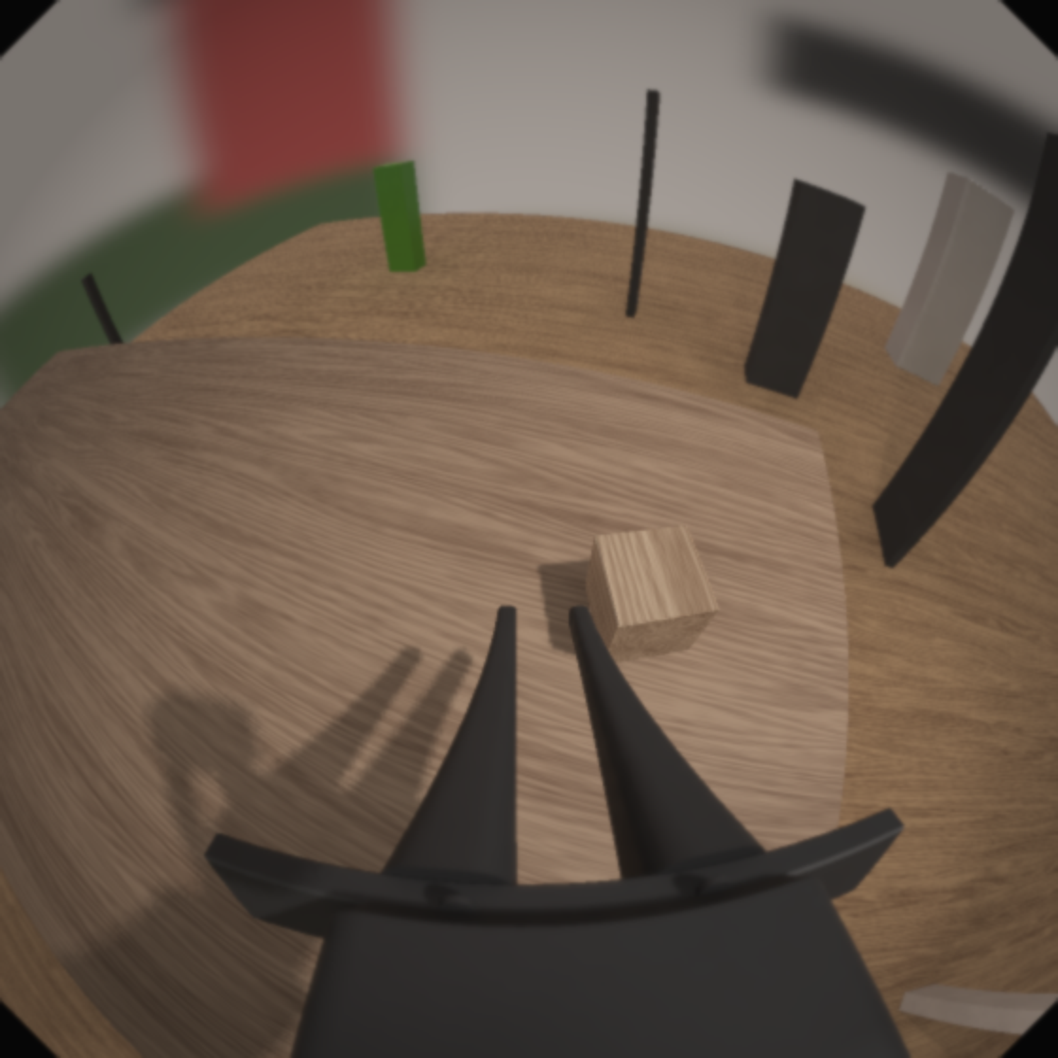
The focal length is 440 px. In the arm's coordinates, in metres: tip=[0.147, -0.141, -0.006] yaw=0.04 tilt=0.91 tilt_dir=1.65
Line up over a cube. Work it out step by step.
Cube: at (648, 592)
Spot straight below the gripper: (539, 687)
Gap right in the picture ≈ 0.051 m
Gap up in the picture ≈ 0.029 m
Picture right, in the arm's axes = (cos(yaw), sin(yaw)) = (cos(0.04), sin(0.04)) = (0.999, 0.040)
Picture up, in the arm's axes = (-sin(yaw), cos(yaw)) = (-0.040, 0.999)
Move = gap right × picture right + gap up × picture up = 0.051 × (0.999, 0.040) + 0.029 × (-0.040, 0.999) = (0.050, 0.031) m
Goal = tip + move = (0.147, -0.141) + (0.050, 0.031) = (0.197, -0.110) m
Length of the move = √(0.050² + 0.031²) = 0.059 m
Lined up already (within 0.02 m)? 0.059 ≥ 0.02, so no
